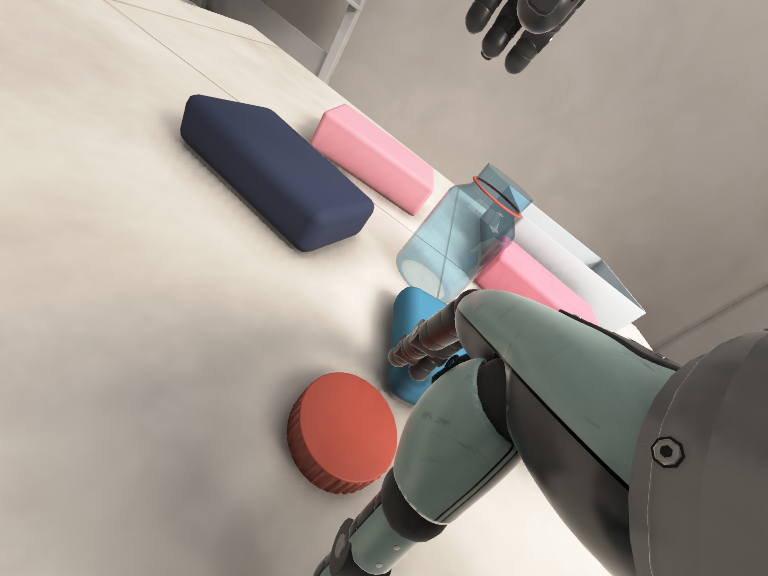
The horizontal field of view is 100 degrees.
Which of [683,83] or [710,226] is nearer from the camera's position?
[683,83]

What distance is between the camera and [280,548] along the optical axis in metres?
0.15

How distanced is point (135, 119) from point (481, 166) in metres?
2.16

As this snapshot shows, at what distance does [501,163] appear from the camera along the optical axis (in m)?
2.12

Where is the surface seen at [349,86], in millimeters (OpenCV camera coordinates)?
(-226, -1319, 2121)

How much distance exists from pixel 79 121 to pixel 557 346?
1.211 feet

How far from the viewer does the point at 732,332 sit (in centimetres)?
209.4

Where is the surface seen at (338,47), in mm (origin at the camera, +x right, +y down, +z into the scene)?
(-246, -1299, 1749)

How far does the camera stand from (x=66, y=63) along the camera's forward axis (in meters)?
0.30

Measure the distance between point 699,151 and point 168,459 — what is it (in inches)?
106.15

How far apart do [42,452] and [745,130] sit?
2.82m

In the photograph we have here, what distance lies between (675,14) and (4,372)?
2.60 m

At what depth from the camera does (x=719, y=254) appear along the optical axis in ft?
6.81

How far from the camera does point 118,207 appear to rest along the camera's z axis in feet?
0.74

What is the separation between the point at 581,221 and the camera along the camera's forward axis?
2177 mm

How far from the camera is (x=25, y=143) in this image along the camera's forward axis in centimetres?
21.7

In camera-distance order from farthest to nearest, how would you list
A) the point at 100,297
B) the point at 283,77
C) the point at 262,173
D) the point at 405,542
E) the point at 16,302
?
the point at 283,77 → the point at 262,173 → the point at 100,297 → the point at 16,302 → the point at 405,542

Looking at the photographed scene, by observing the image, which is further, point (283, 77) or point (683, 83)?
point (683, 83)

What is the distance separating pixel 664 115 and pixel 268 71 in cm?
221.2

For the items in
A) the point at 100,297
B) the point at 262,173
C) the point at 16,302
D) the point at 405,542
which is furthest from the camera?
the point at 262,173

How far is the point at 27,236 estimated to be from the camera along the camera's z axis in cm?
17.8

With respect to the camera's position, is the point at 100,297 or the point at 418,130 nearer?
the point at 100,297

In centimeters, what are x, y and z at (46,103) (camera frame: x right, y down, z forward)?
(-26.3, -14.4, 25.3)
